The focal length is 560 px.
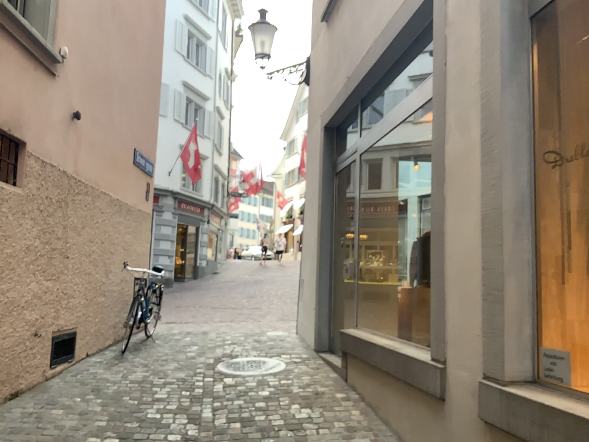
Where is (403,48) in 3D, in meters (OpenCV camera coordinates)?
(0.85, -1.34, 4.38)

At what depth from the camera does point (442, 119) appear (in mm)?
3341

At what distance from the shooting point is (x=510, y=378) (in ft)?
8.30

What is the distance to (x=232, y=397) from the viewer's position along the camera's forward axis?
4.55 meters

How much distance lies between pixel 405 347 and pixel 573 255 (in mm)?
1447

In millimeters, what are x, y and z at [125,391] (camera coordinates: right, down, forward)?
(-1378, 1391, 4568)

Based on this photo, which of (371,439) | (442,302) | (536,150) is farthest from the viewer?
(371,439)

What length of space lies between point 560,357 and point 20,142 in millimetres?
3887

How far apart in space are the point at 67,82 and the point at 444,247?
11.8 feet

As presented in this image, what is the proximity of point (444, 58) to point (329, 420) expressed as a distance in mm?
2559

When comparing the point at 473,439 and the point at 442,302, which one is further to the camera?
the point at 442,302

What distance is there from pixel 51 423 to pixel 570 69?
3.76m

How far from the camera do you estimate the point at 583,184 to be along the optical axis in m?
2.69

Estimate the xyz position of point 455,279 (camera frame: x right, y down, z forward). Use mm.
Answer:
(874, 316, 3061)

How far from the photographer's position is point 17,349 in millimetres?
4288

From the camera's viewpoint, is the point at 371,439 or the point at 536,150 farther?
the point at 371,439

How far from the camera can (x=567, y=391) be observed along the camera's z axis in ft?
7.50

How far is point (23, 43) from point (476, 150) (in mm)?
3384

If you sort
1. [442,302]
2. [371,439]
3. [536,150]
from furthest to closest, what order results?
[371,439] → [442,302] → [536,150]

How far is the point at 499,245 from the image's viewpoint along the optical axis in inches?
104

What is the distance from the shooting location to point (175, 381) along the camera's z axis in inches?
195

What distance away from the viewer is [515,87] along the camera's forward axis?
8.66ft
